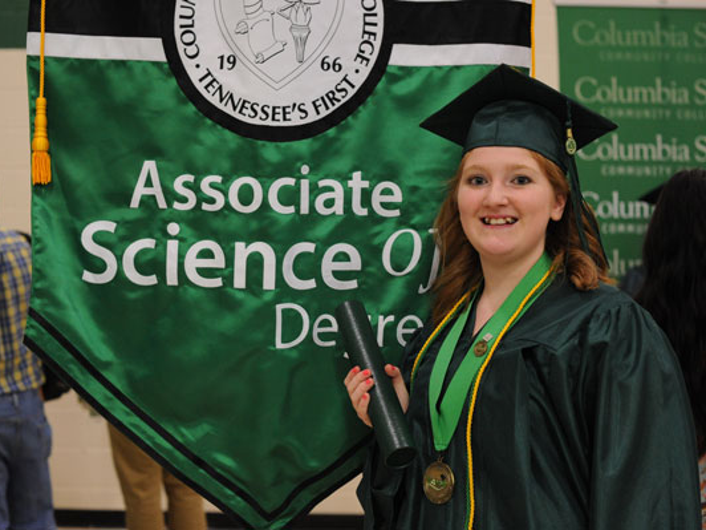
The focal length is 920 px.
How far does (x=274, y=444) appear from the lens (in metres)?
1.78

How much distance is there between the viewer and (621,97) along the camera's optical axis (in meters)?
4.33

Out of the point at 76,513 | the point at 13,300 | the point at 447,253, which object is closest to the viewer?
the point at 447,253

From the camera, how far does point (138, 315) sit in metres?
1.77

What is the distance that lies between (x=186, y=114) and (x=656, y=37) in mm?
3171

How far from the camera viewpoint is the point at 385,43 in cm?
183

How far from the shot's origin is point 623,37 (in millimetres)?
4331

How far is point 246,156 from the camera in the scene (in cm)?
180

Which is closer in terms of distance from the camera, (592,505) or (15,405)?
(592,505)

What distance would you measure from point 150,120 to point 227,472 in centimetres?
69

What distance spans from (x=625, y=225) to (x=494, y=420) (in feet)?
10.2

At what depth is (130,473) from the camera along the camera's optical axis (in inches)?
117

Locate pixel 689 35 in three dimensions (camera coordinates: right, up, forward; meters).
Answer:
(1.57, 1.07, 4.33)

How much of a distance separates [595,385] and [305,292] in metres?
0.62

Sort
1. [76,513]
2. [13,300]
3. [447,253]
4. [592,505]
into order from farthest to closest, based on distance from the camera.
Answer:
[76,513] → [13,300] → [447,253] → [592,505]

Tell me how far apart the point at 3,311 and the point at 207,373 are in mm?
1600

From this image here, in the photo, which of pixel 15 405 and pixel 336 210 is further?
pixel 15 405

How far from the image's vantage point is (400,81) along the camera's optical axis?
1840mm

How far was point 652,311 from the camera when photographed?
6.54 ft

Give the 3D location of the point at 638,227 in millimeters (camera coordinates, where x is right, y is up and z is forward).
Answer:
(1342, 174, 4348)

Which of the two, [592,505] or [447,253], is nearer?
[592,505]

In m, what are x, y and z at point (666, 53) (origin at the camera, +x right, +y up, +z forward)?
(1.47, 0.99, 4.33)

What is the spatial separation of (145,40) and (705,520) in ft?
4.91
